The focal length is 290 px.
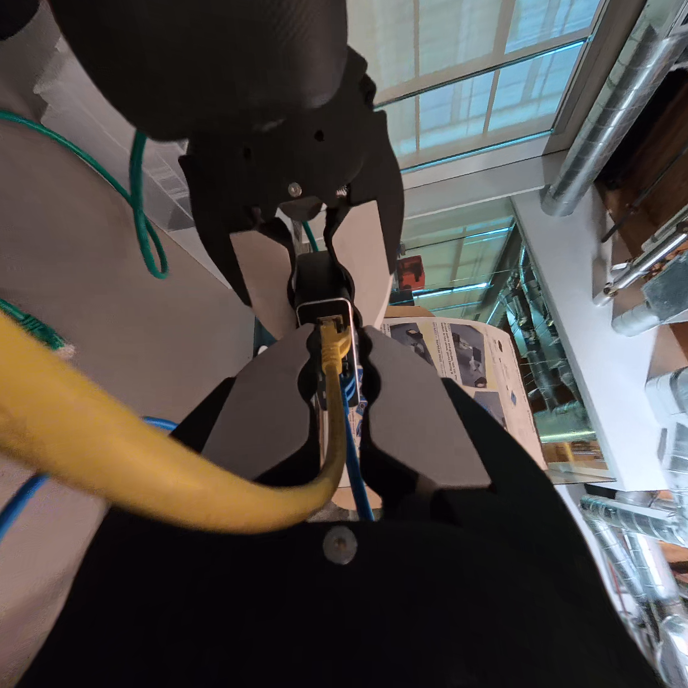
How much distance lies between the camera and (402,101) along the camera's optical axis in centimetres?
261.9

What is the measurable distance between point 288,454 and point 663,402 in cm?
317.2

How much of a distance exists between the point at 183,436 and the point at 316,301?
0.276 feet

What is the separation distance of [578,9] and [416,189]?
5.432 ft

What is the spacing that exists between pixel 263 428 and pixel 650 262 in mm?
2949

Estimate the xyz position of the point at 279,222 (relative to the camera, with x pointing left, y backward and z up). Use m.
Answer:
(0.035, -0.156, 0.066)

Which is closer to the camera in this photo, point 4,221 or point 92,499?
point 4,221

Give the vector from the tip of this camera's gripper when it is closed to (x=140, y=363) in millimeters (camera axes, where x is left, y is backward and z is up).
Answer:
(211, -156, -27)

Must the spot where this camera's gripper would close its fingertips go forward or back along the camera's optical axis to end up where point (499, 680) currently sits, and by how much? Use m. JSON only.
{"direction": "back", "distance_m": 0.108}

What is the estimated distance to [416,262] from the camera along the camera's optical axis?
4.137 meters

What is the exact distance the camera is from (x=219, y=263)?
0.144 m

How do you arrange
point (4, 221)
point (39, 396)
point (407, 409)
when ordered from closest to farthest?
point (39, 396), point (407, 409), point (4, 221)

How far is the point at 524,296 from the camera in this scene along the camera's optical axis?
4.103 m

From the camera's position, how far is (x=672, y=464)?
198.6cm

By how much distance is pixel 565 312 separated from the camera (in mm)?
2642

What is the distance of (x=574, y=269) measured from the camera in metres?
2.752

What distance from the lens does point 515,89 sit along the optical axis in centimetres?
261.3

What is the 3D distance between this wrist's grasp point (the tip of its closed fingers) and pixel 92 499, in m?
0.260

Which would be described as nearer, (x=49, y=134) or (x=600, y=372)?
(x=49, y=134)

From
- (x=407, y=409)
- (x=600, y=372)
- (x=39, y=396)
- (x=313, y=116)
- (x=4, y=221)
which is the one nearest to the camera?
(x=39, y=396)

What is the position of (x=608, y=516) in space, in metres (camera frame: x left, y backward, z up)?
(-2.238, -2.438, -1.457)

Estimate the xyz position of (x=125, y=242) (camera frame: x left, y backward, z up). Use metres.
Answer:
(0.230, -0.303, 0.107)

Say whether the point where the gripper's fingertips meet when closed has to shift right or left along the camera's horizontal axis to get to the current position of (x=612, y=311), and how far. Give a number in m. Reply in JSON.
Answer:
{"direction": "right", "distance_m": 2.378}

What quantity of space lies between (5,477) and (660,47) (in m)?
3.193

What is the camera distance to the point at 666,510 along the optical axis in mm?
2073

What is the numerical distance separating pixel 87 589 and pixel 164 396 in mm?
320
